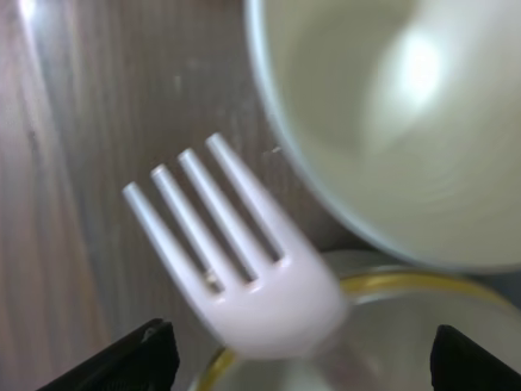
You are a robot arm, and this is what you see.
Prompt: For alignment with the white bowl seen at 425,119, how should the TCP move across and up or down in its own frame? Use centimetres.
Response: right: 4.6 cm / up: 4.3 cm

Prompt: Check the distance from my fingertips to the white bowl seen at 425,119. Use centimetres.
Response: 9.6 cm

